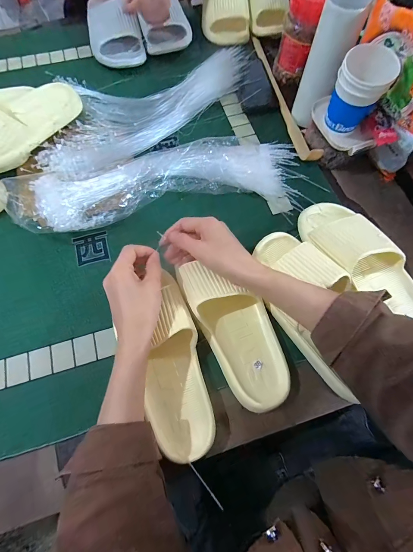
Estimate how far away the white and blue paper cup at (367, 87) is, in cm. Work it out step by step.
Endpoints: (388, 47), (326, 126)
Actual size ≈ 14.6 cm
Apparent size = √((388 − 326)² + (126 − 47)²) = 100 px
Focal length ≈ 260 px
Depth = focal length × actual size / apparent size = 260 × 14.6 / 100 = 38.0 cm
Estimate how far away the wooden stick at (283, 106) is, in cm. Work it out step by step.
Endpoints: (252, 37), (321, 158)
Actual size ≈ 28.4 cm
Apparent size = √((321 − 252)² + (158 − 37)²) = 139 px
Depth = focal length × actual size / apparent size = 260 × 28.4 / 139 = 53.1 cm
